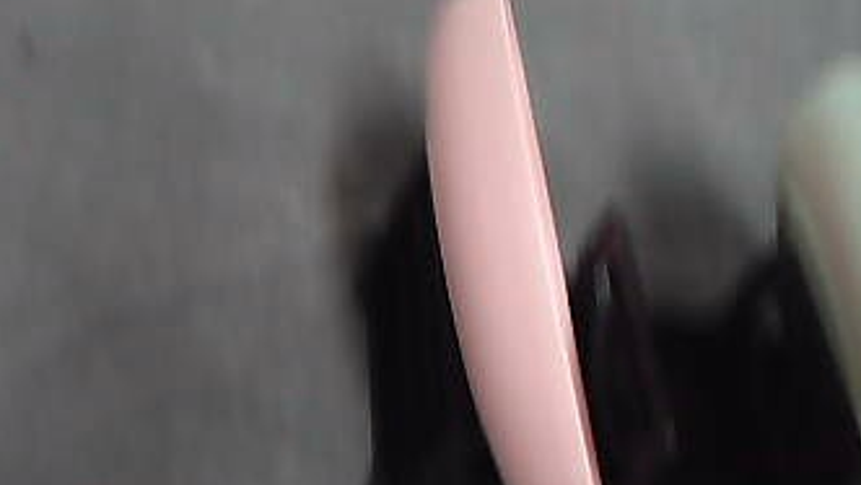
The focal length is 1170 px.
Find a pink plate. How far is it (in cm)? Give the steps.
Position in the image: (499, 239)
Edges: (446, 278), (558, 257)
Size in the image = √((558 − 446)² + (278 − 257)²) = 114 px
True size ≈ 3.1 cm
Distance from the camera = focal length × true size / size in the image = 1170 × 3.1 / 114 = 31.8 cm
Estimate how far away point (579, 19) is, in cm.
64.1
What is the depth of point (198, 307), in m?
0.442
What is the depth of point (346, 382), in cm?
44.5
